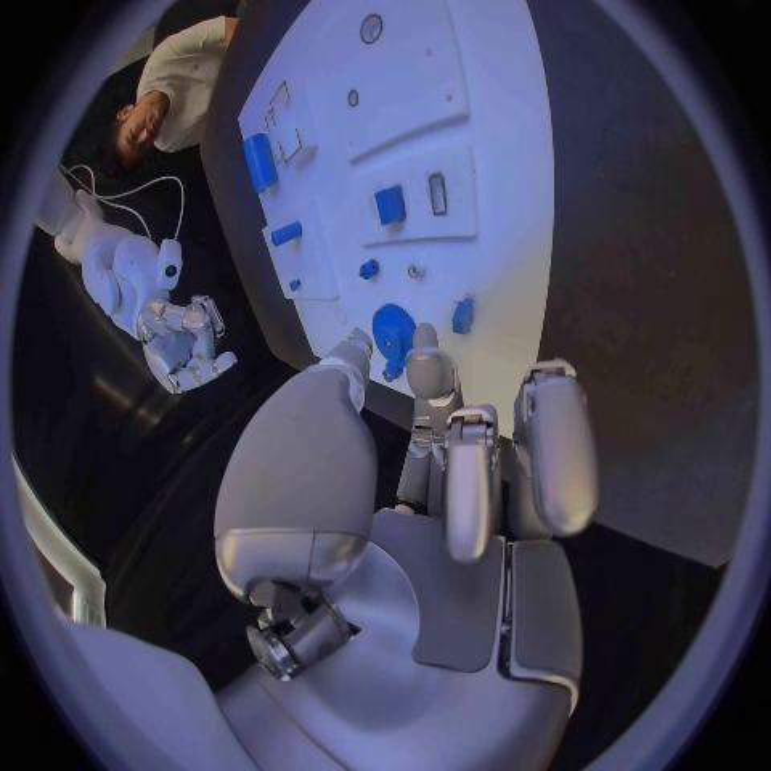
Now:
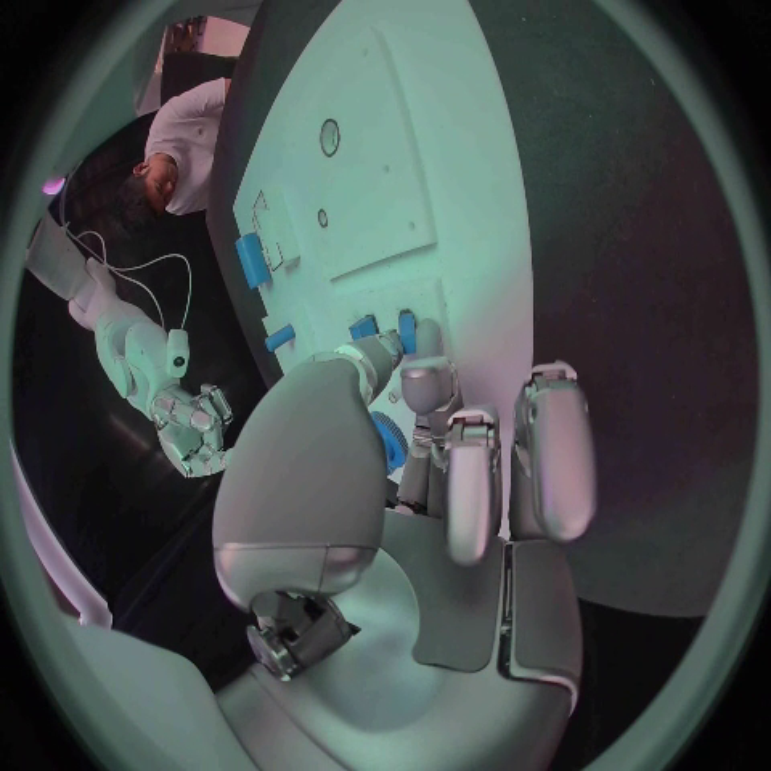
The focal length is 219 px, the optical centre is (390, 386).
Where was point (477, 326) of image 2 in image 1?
[505, 192]
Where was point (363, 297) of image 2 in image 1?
[389, 171]
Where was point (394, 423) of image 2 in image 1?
[407, 313]
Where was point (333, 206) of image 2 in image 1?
[366, 87]
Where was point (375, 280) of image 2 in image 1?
[403, 153]
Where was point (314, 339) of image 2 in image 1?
[323, 236]
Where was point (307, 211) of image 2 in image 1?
[335, 96]
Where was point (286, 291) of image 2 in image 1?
[296, 187]
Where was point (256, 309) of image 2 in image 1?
[254, 221]
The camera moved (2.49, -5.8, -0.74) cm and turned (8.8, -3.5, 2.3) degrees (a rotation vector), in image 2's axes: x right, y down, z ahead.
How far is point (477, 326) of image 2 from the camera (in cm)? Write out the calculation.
Same point in image 1: (505, 192)
Lens distortion: too large to triangulate
Depth ~ 12.8 cm
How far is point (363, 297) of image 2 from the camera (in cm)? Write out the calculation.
Same point in image 1: (389, 171)
Lens distortion: too large to triangulate
Depth ~ 16.9 cm
